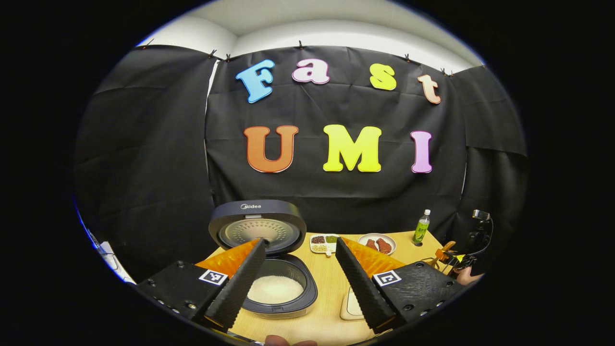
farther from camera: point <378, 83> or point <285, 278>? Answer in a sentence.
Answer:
In terms of distance to the camera, between point <378, 83> and point <285, 278> the larger belongs to point <378, 83>.
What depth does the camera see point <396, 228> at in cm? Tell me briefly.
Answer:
Point <396, 228> sits 80.9cm from the camera.
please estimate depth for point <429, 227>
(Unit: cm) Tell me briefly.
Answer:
The camera is separated from point <429, 227> by 67.6cm.
